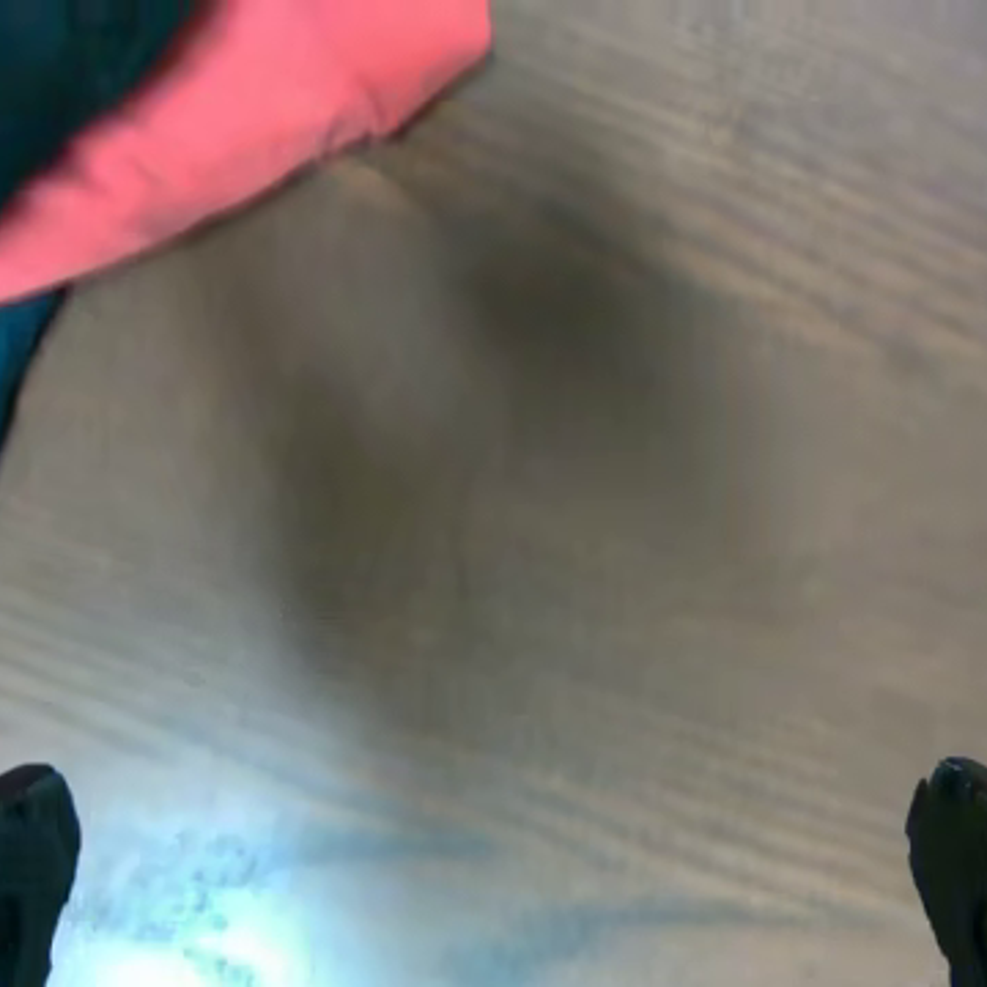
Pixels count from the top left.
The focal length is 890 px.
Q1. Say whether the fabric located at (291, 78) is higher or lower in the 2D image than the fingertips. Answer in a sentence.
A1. The fabric located at (291, 78) is higher in the 2D image.

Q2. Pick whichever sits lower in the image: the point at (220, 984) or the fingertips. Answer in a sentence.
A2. In the image, the point at (220, 984) appears lower than the fingertips.

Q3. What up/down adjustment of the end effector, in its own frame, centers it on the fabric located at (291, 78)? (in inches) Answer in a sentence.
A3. The TCP, moving up or down in the gripper frame to center on the fabric located at (291, 78), needs to go 2.7 inches up.

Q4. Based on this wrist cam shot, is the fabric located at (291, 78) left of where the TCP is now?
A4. yes

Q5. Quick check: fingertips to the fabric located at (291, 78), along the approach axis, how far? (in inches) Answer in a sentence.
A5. The remaining forward travel before the fingers are even with the fabric located at (291, 78) is 7.5 inches.

